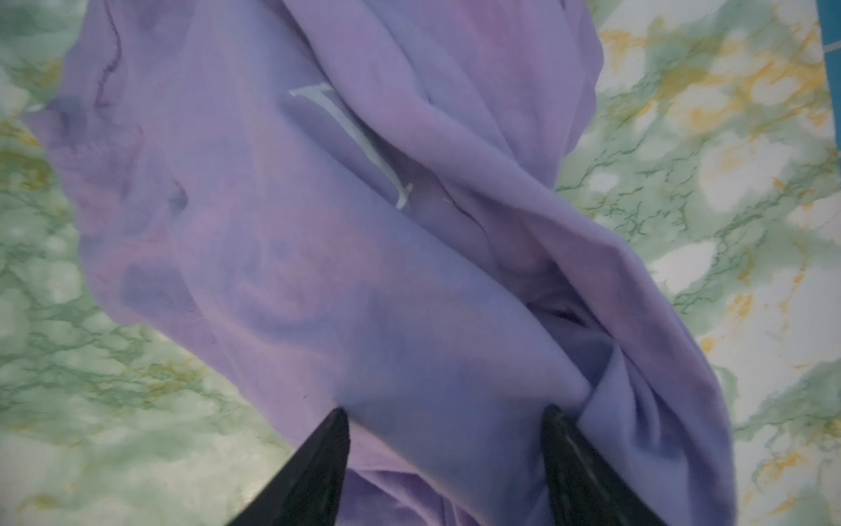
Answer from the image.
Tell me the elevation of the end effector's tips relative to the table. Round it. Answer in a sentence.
The tips are 7cm up.
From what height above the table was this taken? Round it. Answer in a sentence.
The camera is at 17cm.
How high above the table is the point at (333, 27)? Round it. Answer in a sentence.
Its height is 7cm.
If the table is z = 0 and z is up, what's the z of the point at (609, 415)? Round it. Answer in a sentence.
It's 8cm up.
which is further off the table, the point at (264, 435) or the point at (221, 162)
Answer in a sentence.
The point at (221, 162) is higher.
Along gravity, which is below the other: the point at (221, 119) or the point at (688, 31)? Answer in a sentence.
It's the point at (688, 31).
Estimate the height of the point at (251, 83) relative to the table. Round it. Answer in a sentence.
Its height is 6cm.
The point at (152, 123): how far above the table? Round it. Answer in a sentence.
It's 3cm up.
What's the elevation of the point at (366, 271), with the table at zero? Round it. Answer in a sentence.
It's 7cm up.
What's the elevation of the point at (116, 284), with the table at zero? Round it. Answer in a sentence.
Its height is 2cm.
